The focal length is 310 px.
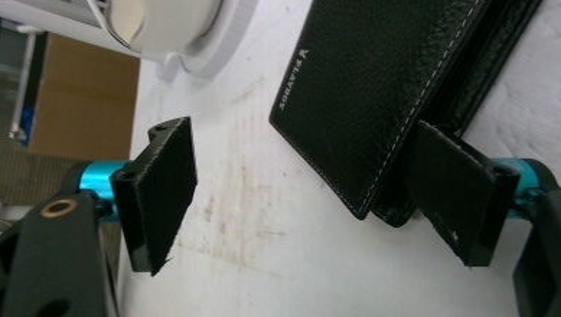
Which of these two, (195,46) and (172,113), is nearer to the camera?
(195,46)

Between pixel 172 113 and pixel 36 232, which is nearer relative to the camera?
pixel 36 232

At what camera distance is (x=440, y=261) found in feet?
0.35

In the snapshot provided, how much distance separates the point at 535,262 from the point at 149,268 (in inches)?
3.46

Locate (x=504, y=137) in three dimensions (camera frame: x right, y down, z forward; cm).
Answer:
(6.7, -0.6, 9.5)

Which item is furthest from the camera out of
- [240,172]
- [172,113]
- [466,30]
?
[172,113]

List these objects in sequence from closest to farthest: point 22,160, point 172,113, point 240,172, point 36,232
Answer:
point 36,232 < point 240,172 < point 172,113 < point 22,160

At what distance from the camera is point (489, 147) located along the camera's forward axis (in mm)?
98

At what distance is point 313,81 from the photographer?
0.480 ft

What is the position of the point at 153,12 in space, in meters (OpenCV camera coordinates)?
(-0.089, -0.103, 0.216)

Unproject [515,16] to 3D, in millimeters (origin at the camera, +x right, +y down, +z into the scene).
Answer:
(70, -42, 93)

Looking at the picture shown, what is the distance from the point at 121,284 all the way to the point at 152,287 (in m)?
0.18

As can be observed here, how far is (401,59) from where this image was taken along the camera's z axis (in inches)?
4.25

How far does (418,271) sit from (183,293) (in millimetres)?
236

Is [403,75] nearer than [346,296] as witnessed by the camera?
Yes

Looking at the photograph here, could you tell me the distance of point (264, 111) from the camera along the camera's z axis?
20.6 centimetres

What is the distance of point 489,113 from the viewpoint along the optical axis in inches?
3.87

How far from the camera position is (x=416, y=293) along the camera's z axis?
0.365 feet

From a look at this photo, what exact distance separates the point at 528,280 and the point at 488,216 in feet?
0.05

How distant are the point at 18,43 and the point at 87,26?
261.4 cm

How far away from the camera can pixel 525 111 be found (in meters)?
0.09

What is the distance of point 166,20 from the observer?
227mm

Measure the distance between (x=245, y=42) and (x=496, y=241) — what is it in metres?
0.21
